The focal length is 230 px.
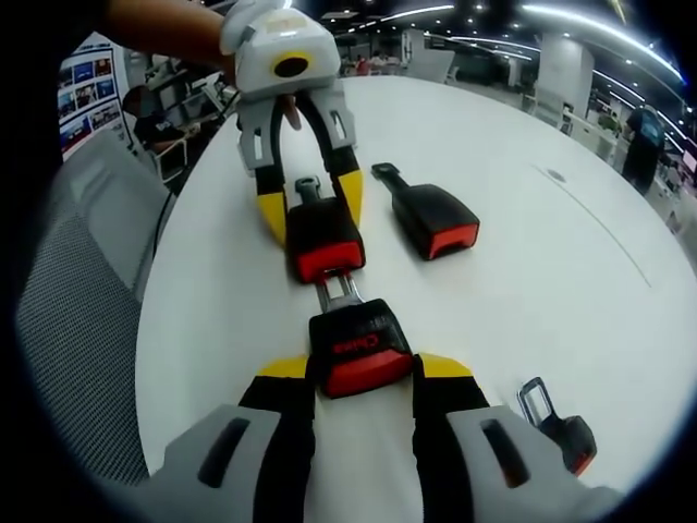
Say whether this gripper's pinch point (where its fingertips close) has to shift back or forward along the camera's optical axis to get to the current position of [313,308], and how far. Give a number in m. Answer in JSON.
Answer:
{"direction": "forward", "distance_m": 0.024}

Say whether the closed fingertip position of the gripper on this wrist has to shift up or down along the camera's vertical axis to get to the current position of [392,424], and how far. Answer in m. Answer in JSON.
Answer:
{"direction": "down", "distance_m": 0.025}

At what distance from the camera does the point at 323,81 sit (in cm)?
13.2

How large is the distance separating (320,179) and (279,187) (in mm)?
106

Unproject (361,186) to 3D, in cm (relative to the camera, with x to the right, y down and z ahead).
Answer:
(0.5, -6.1, 18.8)

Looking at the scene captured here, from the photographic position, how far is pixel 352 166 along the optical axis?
0.180m

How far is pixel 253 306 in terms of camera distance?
15.2cm

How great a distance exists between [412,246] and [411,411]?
0.123 meters

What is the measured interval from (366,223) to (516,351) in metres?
0.160

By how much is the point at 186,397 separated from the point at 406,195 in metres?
0.230

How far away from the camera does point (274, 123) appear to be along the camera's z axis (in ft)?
0.526

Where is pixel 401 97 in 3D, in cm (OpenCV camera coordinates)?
(15.3, -53.2, 61.3)

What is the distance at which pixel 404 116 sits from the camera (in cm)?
45.7

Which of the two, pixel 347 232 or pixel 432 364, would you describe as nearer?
pixel 432 364

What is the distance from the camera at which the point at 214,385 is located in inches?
4.39

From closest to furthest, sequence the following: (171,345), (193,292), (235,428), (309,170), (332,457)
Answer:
(235,428) < (332,457) < (171,345) < (193,292) < (309,170)

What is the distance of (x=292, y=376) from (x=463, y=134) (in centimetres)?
47.8

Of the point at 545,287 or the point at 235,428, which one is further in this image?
the point at 545,287

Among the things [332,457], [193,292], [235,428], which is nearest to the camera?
[235,428]

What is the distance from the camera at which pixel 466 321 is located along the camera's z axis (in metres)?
0.135

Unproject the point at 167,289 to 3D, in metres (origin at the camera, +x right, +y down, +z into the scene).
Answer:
(-0.179, 0.029, 0.165)

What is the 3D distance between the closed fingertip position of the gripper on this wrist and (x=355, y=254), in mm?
73

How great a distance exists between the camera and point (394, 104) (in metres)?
0.550

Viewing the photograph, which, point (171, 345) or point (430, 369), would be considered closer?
point (430, 369)

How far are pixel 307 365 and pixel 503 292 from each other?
144 millimetres

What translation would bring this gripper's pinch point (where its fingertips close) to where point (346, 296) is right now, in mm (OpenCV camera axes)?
(-9, -37, 28)

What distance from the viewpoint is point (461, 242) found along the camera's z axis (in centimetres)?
16.6
